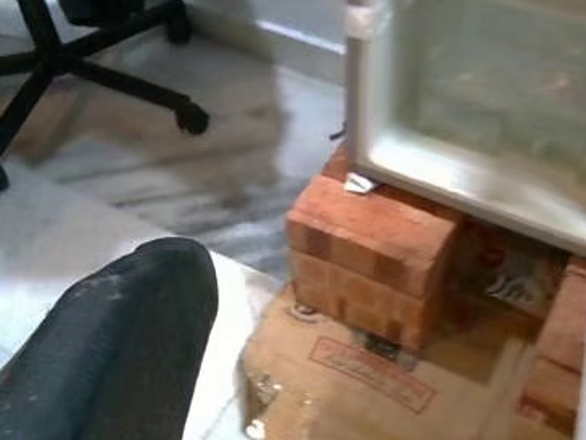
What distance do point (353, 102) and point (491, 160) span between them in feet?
0.662

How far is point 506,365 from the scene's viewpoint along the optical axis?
2.901 ft

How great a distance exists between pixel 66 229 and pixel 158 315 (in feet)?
3.663

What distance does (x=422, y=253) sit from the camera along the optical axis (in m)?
0.808

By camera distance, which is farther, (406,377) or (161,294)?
(406,377)

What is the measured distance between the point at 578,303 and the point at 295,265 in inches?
15.07

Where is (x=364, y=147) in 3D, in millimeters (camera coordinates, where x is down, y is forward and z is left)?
(-92, 822, -91)

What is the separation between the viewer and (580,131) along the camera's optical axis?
752mm

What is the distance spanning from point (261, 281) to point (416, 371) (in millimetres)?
282

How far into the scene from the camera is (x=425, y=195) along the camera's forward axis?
83.2 centimetres

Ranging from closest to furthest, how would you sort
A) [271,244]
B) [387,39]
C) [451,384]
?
[387,39] → [451,384] → [271,244]

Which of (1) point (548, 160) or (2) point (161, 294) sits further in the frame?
(1) point (548, 160)

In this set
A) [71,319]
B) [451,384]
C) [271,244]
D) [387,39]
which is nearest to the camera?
[71,319]

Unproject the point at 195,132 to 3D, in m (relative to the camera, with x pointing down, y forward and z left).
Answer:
(-0.165, 1.272, 0.180)

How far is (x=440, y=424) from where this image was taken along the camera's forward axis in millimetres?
844

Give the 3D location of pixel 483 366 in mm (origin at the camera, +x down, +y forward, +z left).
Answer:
(204, 887, -265)

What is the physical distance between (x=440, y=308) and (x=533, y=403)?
18.2 centimetres

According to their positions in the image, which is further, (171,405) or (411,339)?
(411,339)

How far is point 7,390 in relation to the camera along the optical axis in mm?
65

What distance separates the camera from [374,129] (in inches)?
31.38

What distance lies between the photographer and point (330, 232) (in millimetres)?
845

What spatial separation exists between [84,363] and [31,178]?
1251 millimetres

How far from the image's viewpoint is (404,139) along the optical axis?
83.5 cm
